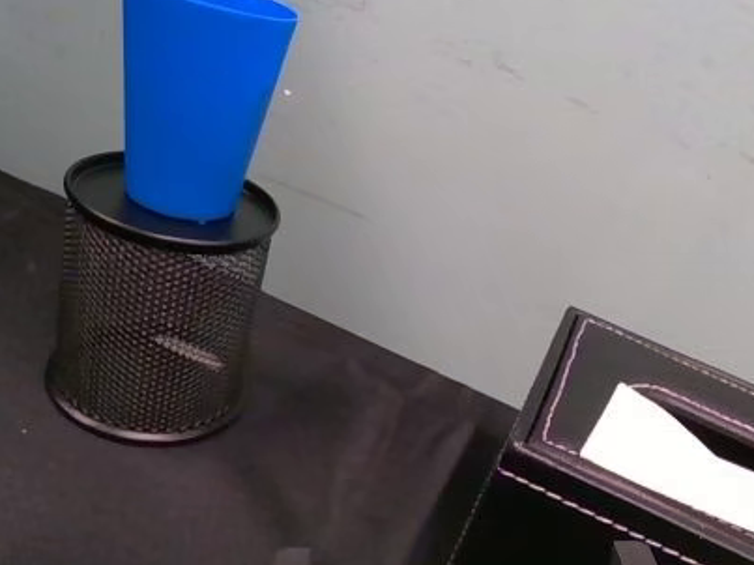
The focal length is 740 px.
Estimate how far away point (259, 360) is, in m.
0.393
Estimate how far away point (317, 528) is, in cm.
30.1
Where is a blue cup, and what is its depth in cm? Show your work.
Pixel: (206, 40)
Edges: (124, 75), (263, 121)
Size in the image = sqrt((263 - 124)**2 + (121 - 75)**2) = 146 px
Actual size ~ 5.1 cm
Depth = focal length * actual size / size in the image = 740 * 5.1 / 146 = 25.8 cm
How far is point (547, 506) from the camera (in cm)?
22.7
